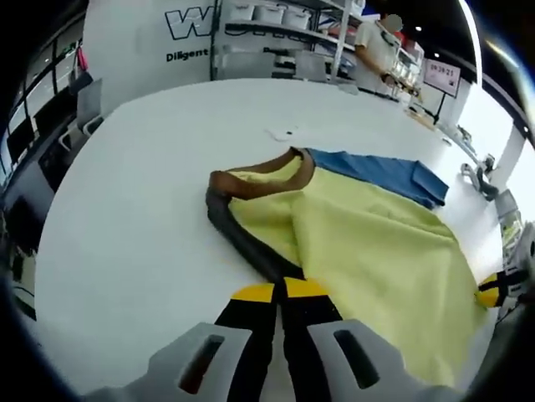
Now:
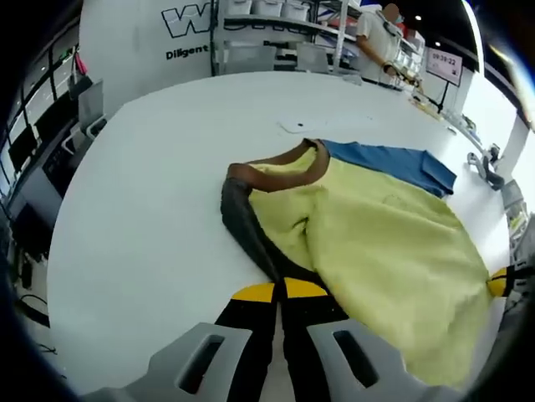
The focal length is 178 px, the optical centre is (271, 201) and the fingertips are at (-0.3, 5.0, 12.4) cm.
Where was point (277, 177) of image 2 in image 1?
[258, 186]
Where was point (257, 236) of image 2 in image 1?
[245, 240]
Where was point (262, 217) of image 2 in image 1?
[245, 223]
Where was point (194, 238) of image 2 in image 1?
[182, 240]
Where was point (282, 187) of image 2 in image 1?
[262, 195]
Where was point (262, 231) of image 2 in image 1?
[250, 235]
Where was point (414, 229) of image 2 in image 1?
[402, 238]
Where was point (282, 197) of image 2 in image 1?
[264, 205]
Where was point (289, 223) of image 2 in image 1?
[273, 229]
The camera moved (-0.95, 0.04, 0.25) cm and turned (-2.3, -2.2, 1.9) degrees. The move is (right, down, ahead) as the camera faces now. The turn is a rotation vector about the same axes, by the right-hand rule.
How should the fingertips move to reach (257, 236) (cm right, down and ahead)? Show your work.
Same point in image 1: (245, 240)
Lens distortion: too large to triangulate
Depth: about 13.4 cm
Right of the camera = (x - centre x) * depth / focal length = (257 - 271) * 13.4 / 178 = -1.1 cm
Down from the camera = (y - centre y) * depth / focal length = (236 - 201) * 13.4 / 178 = 2.6 cm
From the fingertips = (right, down, depth) - fingertips = (-1.1, 2.6, 13.4) - (-0.3, 5.0, 12.4) = (-0.8, -2.4, 1.0) cm
Is that point where the fingertips would close? no
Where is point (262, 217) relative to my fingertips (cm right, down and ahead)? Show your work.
Same point in image 1: (245, 223)
Lens distortion: too large to triangulate
Depth: about 15.0 cm
Right of the camera = (x - centre x) * depth / focal length = (262 - 271) * 15.0 / 178 = -0.8 cm
Down from the camera = (y - centre y) * depth / focal length = (217 - 201) * 15.0 / 178 = 1.3 cm
From the fingertips = (right, down, depth) - fingertips = (-0.8, 1.3, 15.0) - (-0.3, 5.0, 12.4) = (-0.5, -3.7, 2.6) cm
Is that point where the fingertips would close? no
